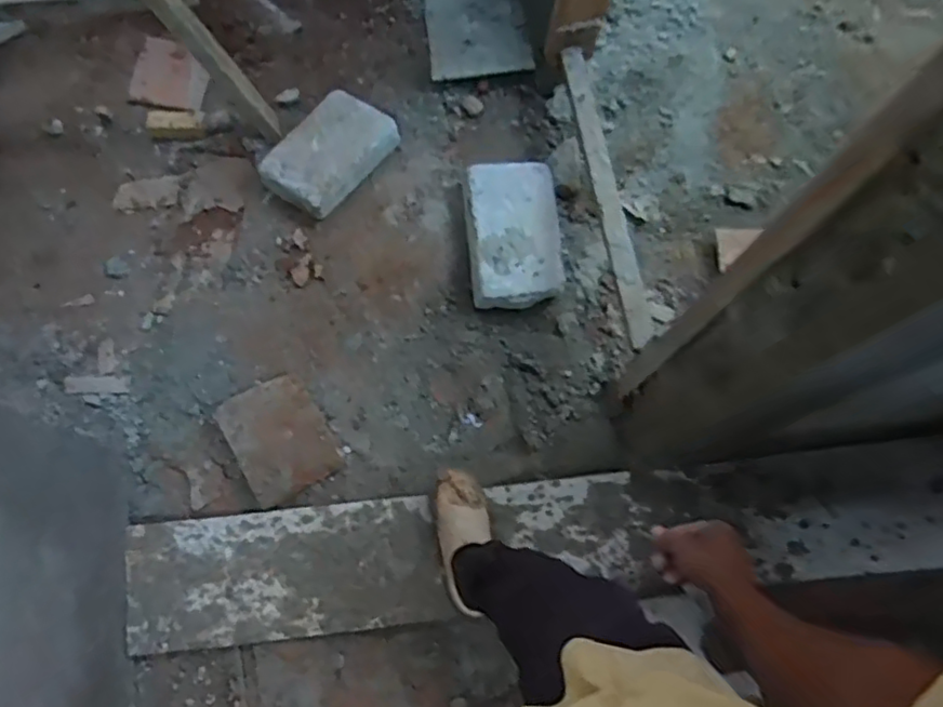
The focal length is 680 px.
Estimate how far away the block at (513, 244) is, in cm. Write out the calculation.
Edge pixels: (507, 162), (520, 310)
Actual size: about 33.1 cm
Apparent size = sqrt((520 - 507)^2 + (310 - 162)^2) = 149 px
Depth = focal length * actual size / apparent size = 680 * 33.1 / 149 = 151.1 cm
